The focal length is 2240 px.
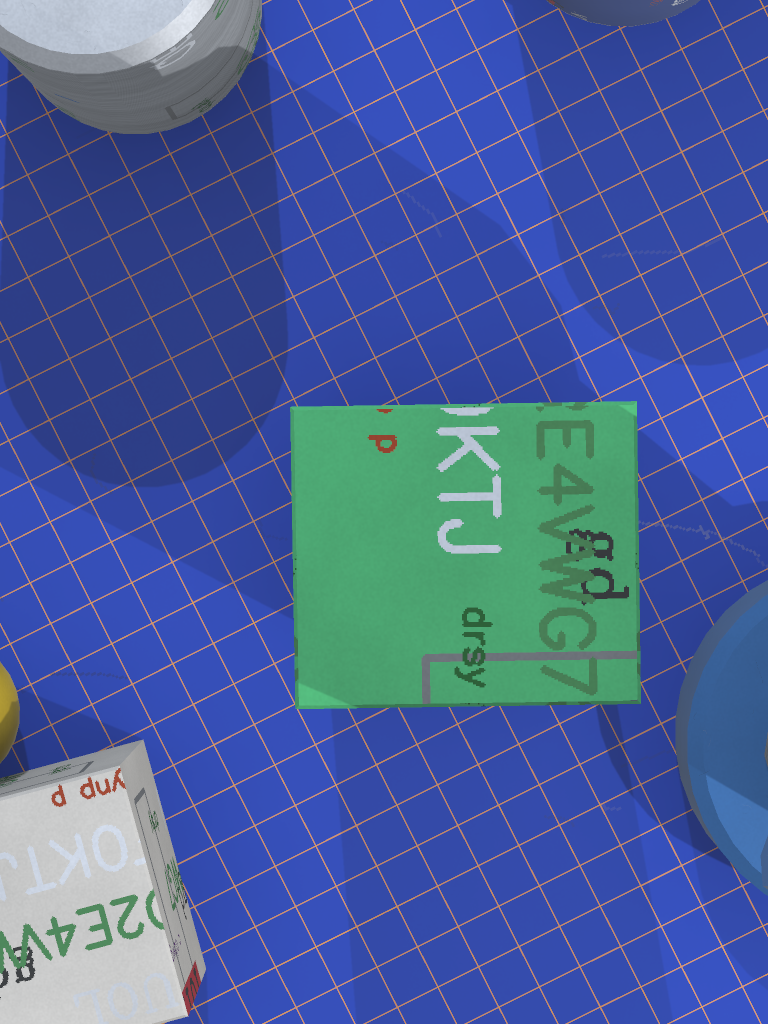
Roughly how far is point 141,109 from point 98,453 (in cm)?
10.6

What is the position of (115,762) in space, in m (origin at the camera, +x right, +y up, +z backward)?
(-0.074, -0.069, -0.613)

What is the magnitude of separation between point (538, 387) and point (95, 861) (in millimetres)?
187

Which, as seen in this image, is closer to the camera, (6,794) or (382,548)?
(382,548)

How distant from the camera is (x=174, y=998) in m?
0.603

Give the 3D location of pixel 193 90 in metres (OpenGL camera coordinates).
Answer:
(-0.052, 0.115, -0.611)

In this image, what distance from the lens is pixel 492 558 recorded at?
18.26 inches

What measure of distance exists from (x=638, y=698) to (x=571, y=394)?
0.205 metres

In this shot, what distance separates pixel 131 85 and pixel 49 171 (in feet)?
0.298

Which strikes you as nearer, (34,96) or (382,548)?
(382,548)

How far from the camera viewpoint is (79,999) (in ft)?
1.978

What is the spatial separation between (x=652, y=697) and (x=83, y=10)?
0.259 m

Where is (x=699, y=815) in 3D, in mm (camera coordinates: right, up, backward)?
(89, -86, -634)

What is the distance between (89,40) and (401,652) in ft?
0.595

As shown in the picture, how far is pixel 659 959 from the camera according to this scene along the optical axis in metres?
0.660

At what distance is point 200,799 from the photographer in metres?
0.660

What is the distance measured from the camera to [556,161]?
0.655 meters

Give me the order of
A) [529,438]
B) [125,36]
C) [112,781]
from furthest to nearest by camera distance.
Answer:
[112,781]
[125,36]
[529,438]

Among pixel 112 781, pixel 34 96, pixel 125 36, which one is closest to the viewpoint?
pixel 125 36

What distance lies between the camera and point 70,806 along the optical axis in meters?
0.602

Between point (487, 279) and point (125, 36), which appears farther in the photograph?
point (487, 279)

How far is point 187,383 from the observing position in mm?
657

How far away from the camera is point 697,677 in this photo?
63.2 centimetres
